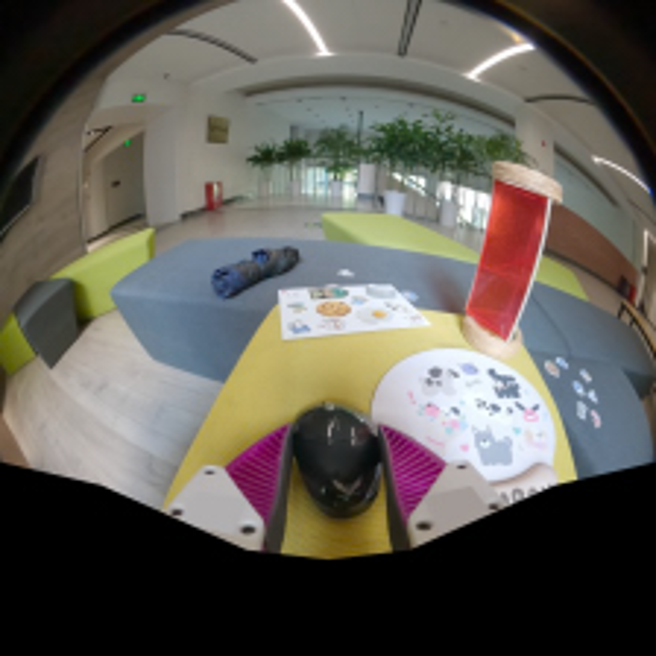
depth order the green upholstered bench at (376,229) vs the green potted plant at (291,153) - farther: the green potted plant
